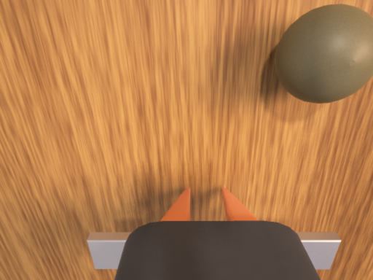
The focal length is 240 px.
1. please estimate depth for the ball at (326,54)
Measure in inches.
3.6 inches
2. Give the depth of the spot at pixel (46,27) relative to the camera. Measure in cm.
12.6 centimeters
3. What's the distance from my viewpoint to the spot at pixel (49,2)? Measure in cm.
12.1 centimeters
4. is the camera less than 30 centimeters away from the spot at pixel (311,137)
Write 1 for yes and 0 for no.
1
